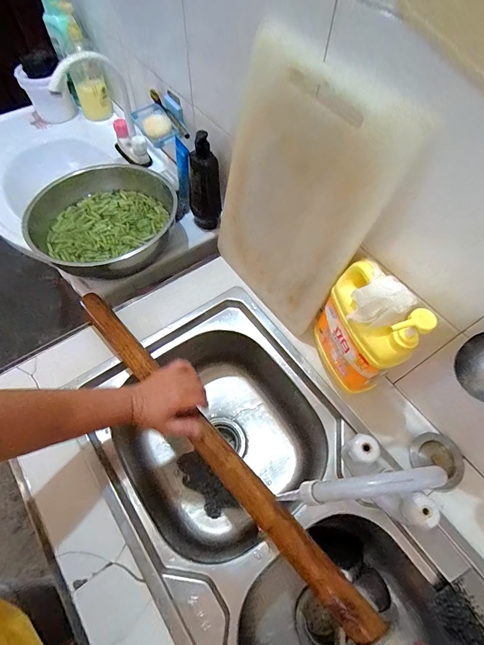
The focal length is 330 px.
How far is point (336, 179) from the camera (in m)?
0.52
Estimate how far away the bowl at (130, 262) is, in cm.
71.2
